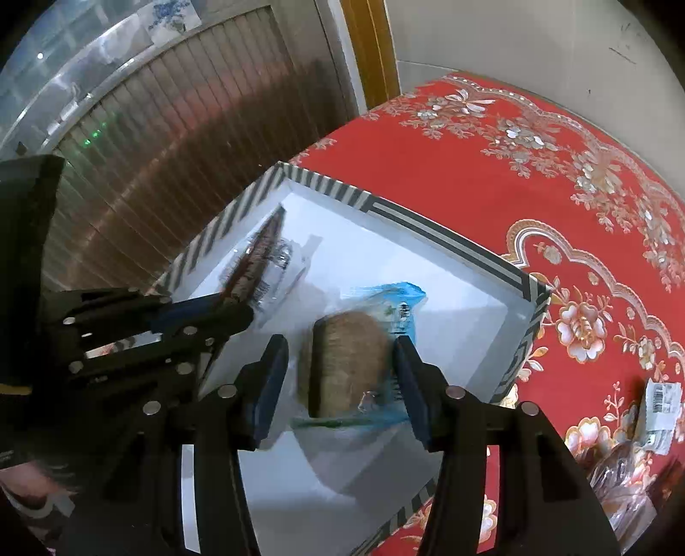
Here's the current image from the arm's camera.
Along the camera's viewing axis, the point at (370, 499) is 4.3 inches out.
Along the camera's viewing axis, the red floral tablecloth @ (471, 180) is 7.9 inches out.
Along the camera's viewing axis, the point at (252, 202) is 8.3 inches out.
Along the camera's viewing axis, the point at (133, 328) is 4.5 inches out.
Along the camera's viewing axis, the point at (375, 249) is 7.3 inches out.
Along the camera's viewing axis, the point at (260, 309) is 6.5 inches out.
